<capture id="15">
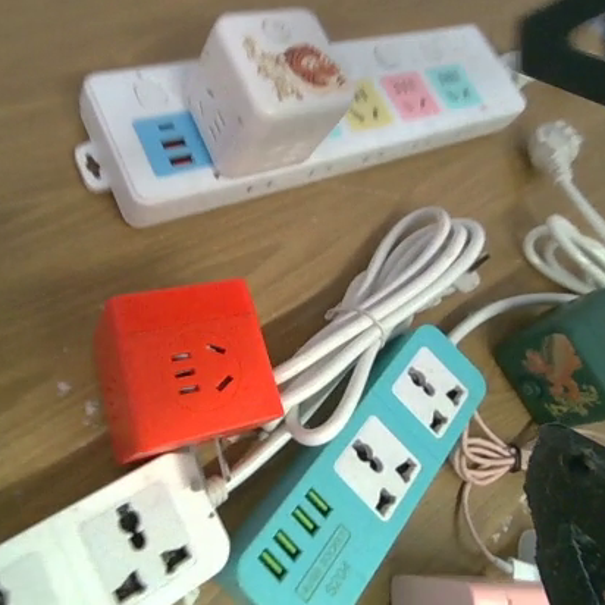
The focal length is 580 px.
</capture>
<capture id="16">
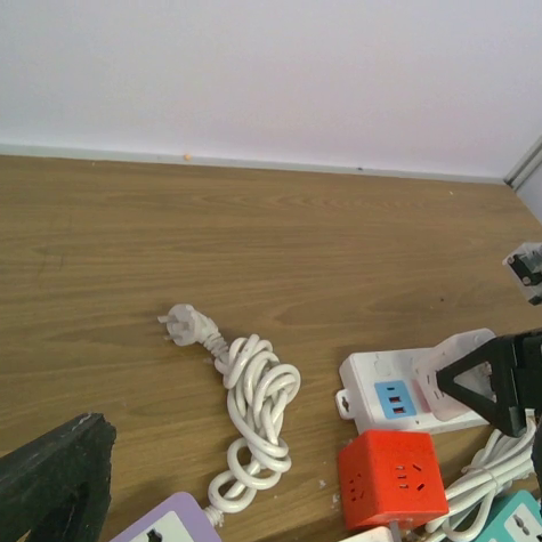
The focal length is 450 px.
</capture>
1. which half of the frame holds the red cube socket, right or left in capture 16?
right
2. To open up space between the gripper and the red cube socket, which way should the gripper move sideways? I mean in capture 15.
right
